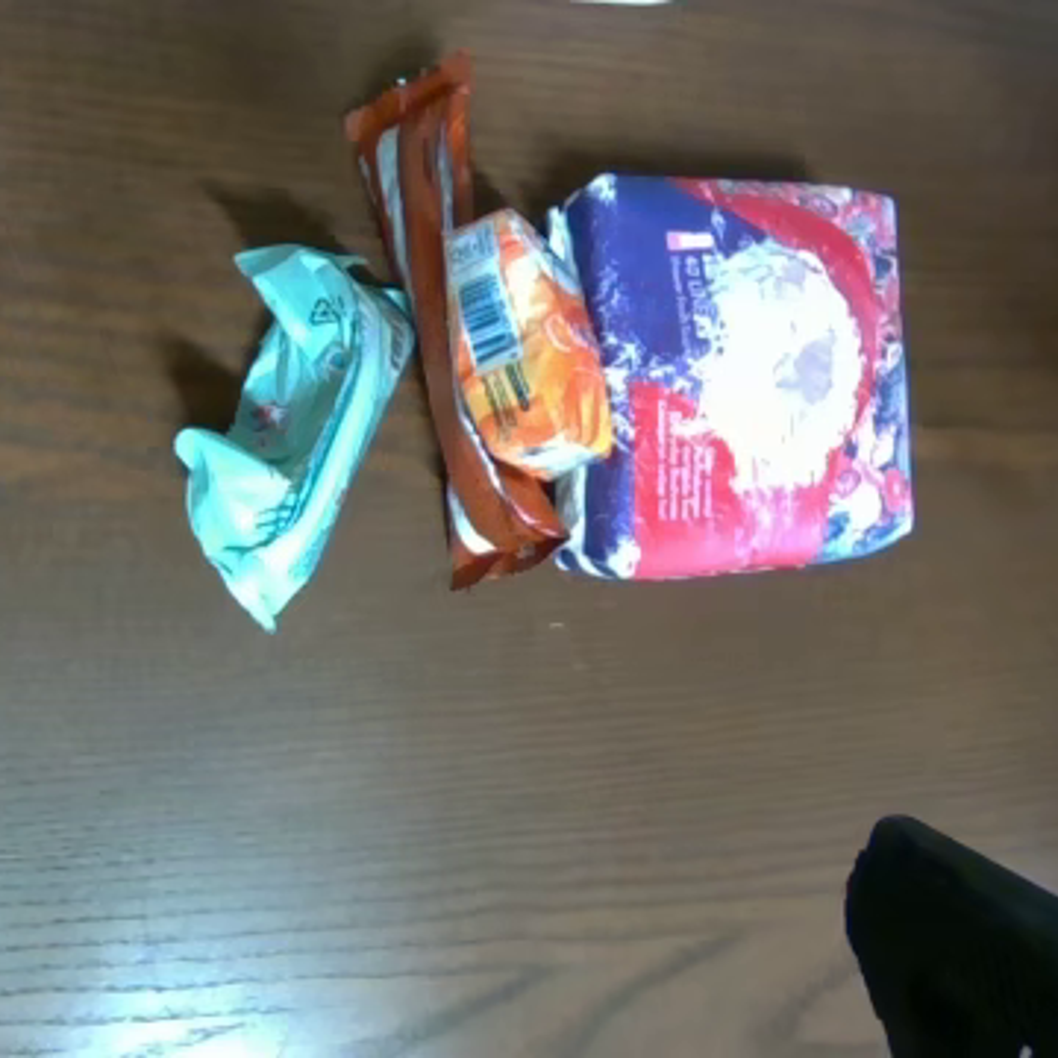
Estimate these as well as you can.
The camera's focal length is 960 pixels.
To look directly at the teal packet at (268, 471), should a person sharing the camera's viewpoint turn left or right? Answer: left
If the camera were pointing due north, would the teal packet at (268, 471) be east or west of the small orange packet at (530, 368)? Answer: west
